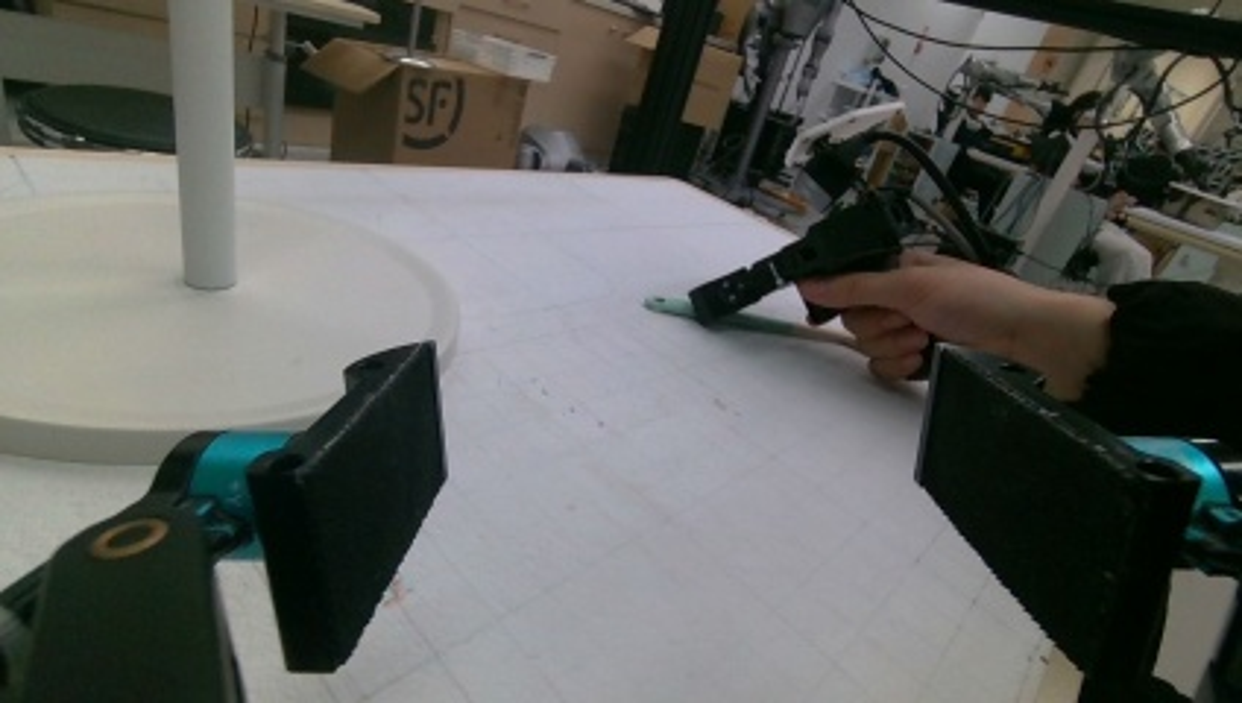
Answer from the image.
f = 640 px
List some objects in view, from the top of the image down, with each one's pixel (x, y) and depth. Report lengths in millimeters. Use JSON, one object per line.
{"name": "brown cardboard box", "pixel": [710, 95], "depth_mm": 2973}
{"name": "brown cardboard box", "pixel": [449, 112], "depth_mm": 1805}
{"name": "black round stool", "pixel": [51, 115], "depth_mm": 968}
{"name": "white round stand", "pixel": [106, 355], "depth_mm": 213}

